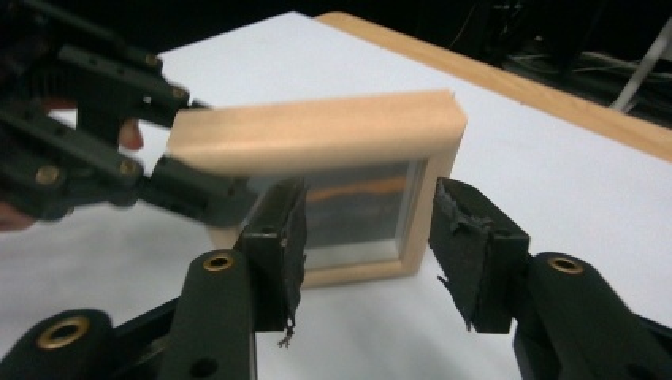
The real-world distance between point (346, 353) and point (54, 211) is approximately 15 centimeters.
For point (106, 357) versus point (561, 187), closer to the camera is point (106, 357).
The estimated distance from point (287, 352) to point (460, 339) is 10 centimeters.
